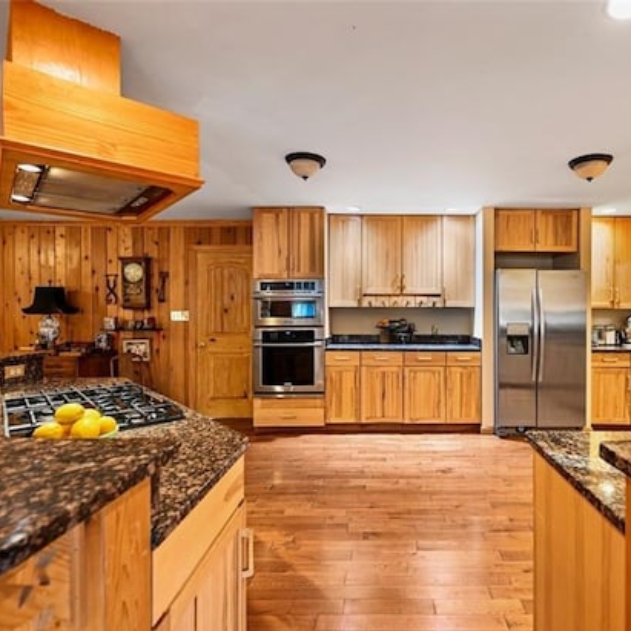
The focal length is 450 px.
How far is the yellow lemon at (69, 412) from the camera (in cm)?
134.0
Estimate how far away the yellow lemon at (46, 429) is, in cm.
122.1
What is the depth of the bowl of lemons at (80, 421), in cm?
130.5
